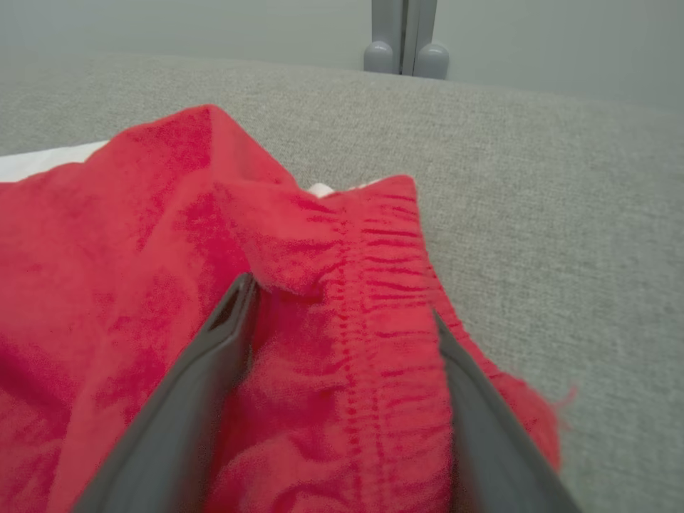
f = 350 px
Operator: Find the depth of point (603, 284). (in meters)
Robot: approximately 0.118 meters
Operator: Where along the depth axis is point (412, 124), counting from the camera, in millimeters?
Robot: approximately 171 millimeters
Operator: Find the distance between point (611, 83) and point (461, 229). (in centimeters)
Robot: approximately 42.2 centimeters
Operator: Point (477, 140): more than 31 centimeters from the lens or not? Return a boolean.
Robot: false
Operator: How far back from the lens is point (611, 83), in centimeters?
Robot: approximately 40.8 centimeters
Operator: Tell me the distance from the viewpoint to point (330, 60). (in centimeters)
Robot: approximately 48.5 centimeters
